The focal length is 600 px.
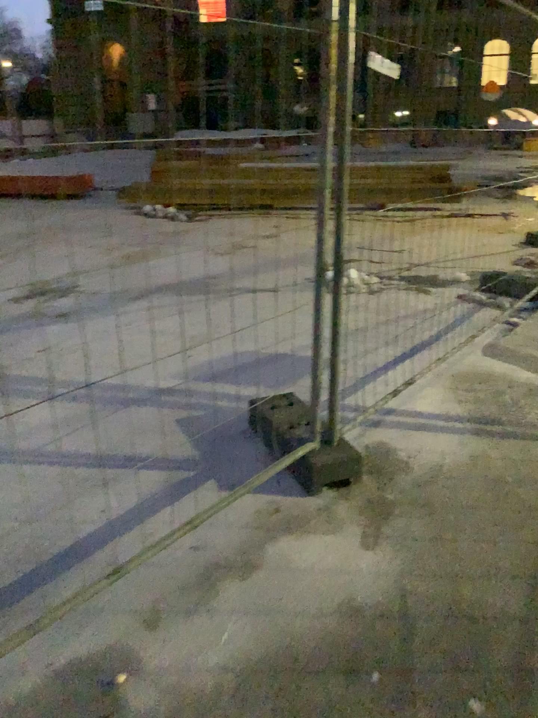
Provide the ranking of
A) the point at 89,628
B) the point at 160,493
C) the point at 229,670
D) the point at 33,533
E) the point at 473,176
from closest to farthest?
1. the point at 229,670
2. the point at 89,628
3. the point at 33,533
4. the point at 160,493
5. the point at 473,176

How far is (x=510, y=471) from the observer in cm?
255

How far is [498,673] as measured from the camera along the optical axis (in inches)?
62.9

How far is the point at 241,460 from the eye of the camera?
2570 millimetres

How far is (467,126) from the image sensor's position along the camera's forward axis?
306cm

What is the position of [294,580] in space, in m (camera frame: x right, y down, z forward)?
(0.09, 0.74, 1.92)

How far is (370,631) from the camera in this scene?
174 centimetres

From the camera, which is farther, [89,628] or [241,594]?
[241,594]

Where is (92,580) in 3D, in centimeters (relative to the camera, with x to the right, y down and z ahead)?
(-56, 73, 189)

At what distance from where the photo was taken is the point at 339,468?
7.95 ft

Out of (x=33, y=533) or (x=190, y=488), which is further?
(x=190, y=488)

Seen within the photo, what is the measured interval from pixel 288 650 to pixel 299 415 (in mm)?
1179

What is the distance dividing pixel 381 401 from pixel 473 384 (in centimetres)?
62

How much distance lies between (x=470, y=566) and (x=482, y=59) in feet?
8.37

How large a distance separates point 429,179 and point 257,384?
136cm

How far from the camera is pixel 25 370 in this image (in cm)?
354

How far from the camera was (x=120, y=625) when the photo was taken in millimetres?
1733

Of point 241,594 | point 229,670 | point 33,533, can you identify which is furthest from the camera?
point 33,533

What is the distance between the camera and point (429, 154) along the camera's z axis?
2.74m

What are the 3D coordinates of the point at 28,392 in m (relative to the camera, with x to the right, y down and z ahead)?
(-1.34, 0.23, 3.33)

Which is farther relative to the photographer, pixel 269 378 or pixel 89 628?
pixel 269 378

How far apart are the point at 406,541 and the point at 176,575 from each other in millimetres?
809

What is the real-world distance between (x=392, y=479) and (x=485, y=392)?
1120 millimetres
